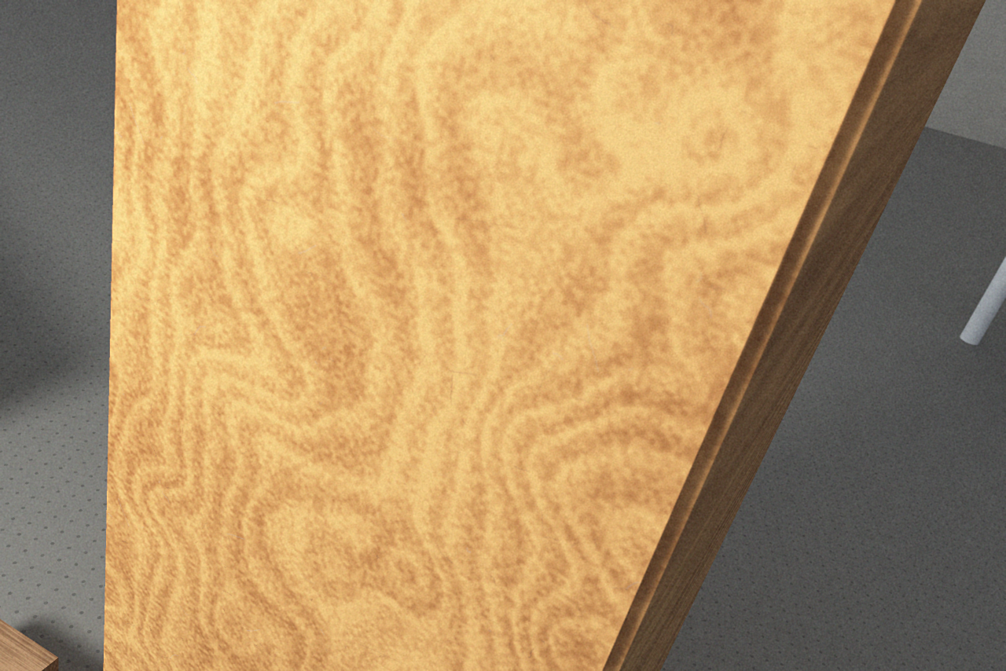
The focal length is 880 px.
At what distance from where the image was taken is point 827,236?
0.190 metres

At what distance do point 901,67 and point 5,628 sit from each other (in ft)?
1.758

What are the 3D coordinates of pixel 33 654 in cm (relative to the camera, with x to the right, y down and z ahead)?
(-26.2, 17.8, 49.0)

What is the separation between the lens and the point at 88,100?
1.349m

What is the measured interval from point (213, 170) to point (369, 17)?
0.067 m

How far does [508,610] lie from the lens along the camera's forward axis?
23.2 centimetres

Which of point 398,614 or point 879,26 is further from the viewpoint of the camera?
point 398,614

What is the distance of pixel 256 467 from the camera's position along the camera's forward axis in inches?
10.42

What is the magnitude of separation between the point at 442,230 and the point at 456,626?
4.46 inches

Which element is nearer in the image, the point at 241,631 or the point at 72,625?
the point at 241,631

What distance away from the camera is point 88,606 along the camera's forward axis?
580 millimetres

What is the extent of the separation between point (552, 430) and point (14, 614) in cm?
50.7

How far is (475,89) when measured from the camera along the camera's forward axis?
186 millimetres

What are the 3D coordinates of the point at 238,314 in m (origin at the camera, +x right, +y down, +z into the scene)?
(-0.074, -0.006, 0.246)

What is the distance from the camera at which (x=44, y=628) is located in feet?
1.831

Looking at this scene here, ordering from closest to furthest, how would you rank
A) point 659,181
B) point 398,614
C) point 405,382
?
point 659,181, point 405,382, point 398,614

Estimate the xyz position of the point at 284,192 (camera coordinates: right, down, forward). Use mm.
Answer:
(-55, -36, 222)

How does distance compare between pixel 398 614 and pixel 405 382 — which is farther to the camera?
pixel 398 614

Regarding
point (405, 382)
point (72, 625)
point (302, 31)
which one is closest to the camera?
point (302, 31)

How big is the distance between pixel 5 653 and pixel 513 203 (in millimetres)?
455

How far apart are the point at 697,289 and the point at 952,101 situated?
3.141 meters

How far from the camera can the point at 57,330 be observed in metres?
0.830

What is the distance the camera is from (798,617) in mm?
733
